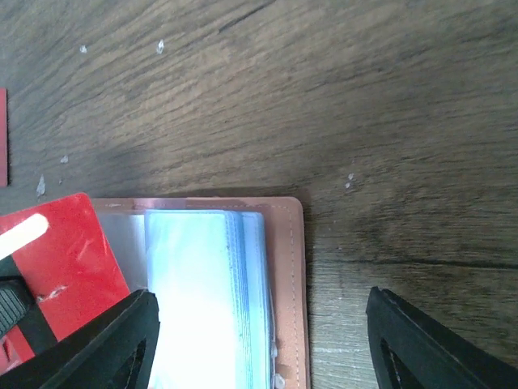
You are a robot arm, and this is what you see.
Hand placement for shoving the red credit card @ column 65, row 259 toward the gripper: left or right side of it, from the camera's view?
Left
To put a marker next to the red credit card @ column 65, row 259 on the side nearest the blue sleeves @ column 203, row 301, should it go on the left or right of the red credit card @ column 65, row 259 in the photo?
Right
